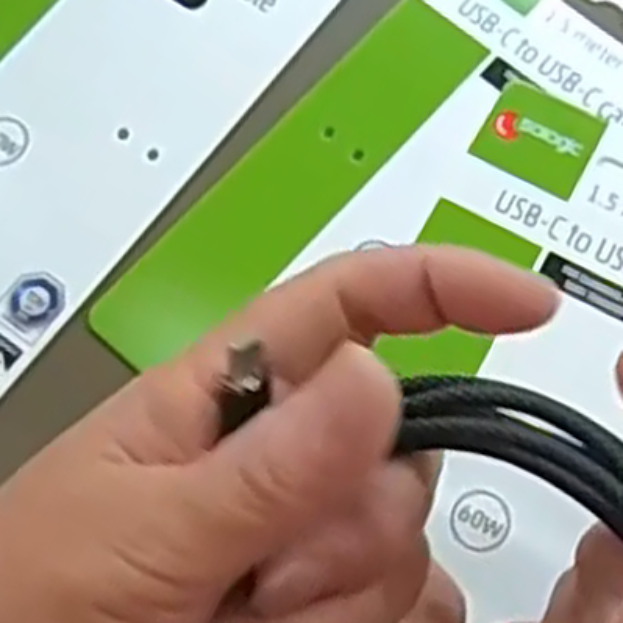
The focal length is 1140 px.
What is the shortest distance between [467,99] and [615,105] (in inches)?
1.70

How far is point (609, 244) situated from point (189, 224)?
0.12m

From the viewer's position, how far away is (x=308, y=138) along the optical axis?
327 millimetres

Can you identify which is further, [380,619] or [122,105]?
[122,105]

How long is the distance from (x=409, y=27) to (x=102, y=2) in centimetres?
9.3

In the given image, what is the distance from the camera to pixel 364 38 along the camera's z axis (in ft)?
1.10

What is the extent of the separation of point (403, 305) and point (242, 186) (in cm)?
11.6

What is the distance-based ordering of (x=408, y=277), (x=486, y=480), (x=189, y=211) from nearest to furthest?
1. (x=408, y=277)
2. (x=486, y=480)
3. (x=189, y=211)

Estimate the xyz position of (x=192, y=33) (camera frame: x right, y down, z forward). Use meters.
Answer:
(-0.035, -0.083, 0.338)

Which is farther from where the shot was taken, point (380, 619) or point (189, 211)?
point (189, 211)

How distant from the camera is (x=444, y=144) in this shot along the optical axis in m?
0.32

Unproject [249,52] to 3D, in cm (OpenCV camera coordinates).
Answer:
(-1.8, -7.6, 33.3)

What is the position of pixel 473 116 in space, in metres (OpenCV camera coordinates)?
(0.047, -0.056, 0.324)

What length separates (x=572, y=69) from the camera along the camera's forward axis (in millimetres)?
327

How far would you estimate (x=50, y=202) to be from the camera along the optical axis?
1.065 feet

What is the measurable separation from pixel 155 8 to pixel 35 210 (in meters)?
0.07

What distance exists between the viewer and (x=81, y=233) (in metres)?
0.32

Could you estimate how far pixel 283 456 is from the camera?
19.6cm

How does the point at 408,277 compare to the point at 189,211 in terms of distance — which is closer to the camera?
the point at 408,277

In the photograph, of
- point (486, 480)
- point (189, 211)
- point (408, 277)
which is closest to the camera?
point (408, 277)

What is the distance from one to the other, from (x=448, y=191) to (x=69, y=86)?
115 millimetres

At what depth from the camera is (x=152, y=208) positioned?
322 millimetres

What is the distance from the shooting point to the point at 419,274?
0.707 ft
